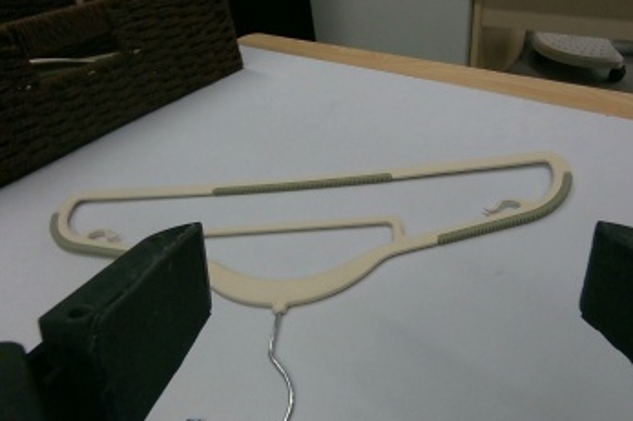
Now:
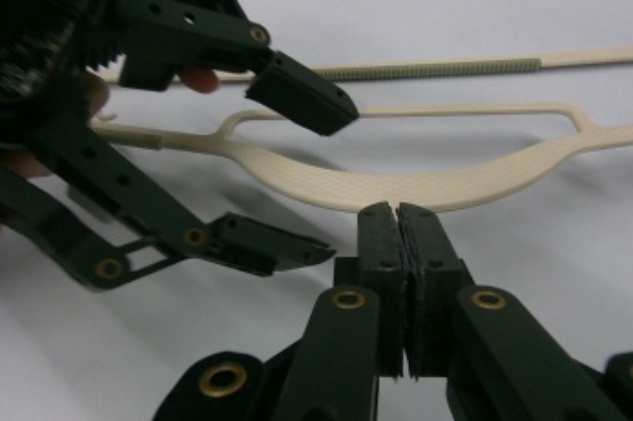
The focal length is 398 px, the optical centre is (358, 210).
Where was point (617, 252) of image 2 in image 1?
[415, 305]
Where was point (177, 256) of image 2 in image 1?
moved
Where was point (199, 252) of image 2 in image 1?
moved
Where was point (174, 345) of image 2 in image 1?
hidden
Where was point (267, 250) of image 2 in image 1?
moved
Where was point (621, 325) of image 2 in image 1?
[408, 351]
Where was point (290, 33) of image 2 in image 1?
[229, 172]
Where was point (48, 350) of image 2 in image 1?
hidden
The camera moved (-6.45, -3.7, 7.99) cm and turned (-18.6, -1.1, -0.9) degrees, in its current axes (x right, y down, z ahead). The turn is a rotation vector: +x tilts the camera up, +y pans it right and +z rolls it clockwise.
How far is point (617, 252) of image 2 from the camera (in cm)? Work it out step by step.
Match in image 1: (415, 305)
Lens distortion: small
Corrected for the turn = (415, 305) rotated by (18.6, 1.1, 0.9) degrees = (421, 175)
Shift in x = 421 - 617 = -196 px
Pixels from centre = 421 - 358 = 63 px
Depth = (focal length · move right - pixels from centre · move ahead) / shift = (398 · (-6.45) - 63 · 7.99) / (-196) = (-2567.1 - 503.37) / (-196) = -3070.47 / (-196) = 15.7 cm
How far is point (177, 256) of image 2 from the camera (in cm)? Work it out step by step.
Match in image 1: it moved, so can't triangulate
Depth by eye ≈ 11.6 cm
